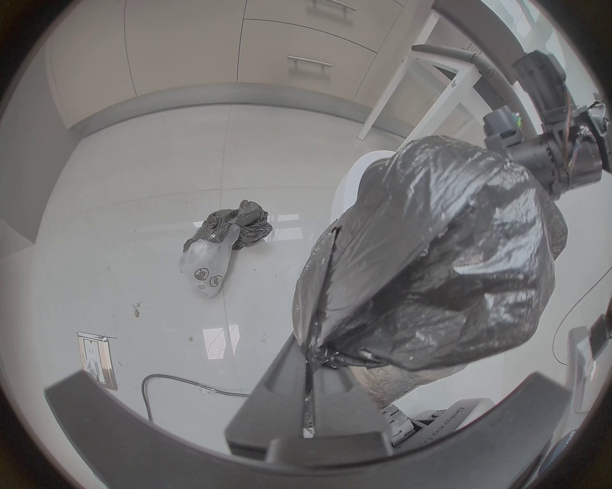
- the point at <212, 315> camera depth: 26 cm.
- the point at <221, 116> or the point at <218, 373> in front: The point at <218, 373>.
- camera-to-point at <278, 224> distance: 37 cm.
